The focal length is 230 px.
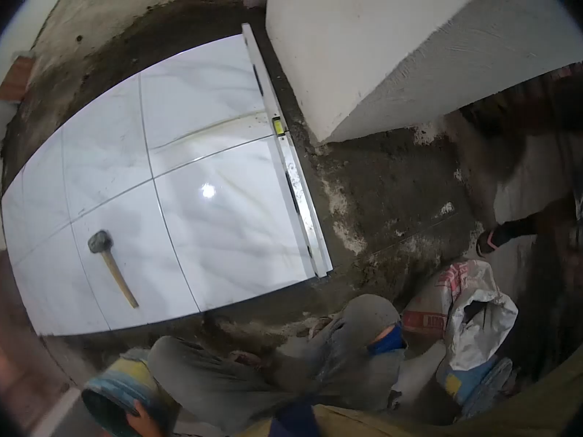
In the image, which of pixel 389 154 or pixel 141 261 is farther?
pixel 389 154

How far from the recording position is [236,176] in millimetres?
573

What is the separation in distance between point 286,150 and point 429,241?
569 millimetres

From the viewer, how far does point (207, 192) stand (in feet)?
1.852

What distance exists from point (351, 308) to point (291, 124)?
18.94 inches

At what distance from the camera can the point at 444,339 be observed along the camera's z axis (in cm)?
46.9

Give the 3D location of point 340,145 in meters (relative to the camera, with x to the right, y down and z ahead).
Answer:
(0.139, -0.210, 0.613)

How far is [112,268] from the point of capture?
1.680ft

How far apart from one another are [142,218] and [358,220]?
0.624 metres

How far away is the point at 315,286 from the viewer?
24.70 inches

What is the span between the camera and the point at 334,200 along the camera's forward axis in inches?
24.49

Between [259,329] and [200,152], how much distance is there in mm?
535

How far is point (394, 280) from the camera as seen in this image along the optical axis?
2.118 ft

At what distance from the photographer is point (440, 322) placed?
19.57 inches

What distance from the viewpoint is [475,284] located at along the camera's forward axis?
0.491 metres

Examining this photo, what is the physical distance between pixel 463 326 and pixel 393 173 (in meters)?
0.612

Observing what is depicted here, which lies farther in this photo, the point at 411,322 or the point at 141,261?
the point at 411,322

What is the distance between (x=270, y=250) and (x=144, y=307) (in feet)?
1.436

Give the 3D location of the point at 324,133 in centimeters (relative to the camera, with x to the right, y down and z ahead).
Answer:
(7.5, -19.5, 48.7)

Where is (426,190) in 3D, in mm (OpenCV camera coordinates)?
(455, -95, 662)
